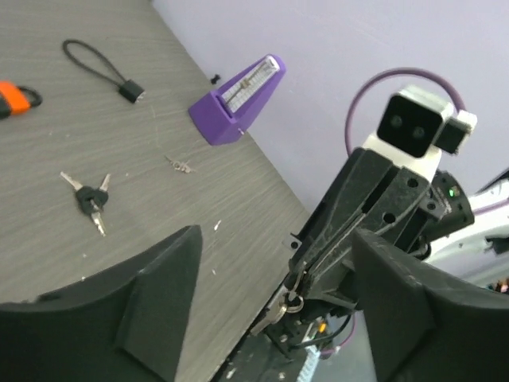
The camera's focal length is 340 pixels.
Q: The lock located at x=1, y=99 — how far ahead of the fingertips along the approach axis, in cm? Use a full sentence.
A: Measured along the approach axis, the fingertips are short of the lock located at x=1, y=99 by 26.4 cm.
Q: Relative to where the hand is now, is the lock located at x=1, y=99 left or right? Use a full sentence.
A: To reach the lock located at x=1, y=99, the hand has to go left.
